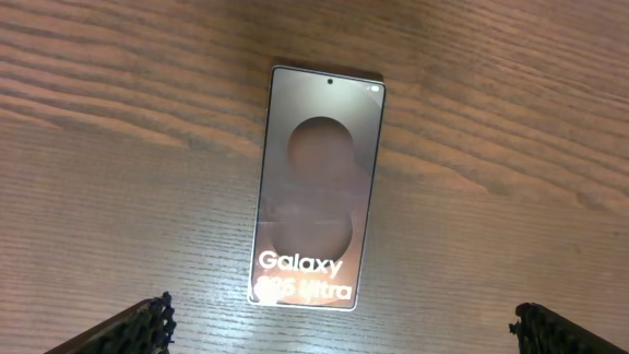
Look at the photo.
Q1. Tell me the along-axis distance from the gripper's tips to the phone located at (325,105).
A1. 165 mm

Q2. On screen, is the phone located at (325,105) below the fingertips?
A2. no

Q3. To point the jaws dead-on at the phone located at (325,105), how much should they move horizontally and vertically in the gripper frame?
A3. left: 17 mm, up: 24 mm

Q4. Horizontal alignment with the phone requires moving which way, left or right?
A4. left

